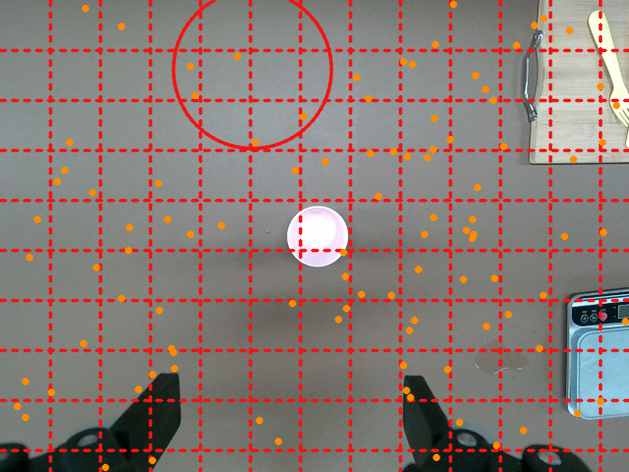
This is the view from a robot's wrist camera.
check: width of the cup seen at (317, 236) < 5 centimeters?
No

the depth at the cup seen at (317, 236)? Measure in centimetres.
54.9 centimeters

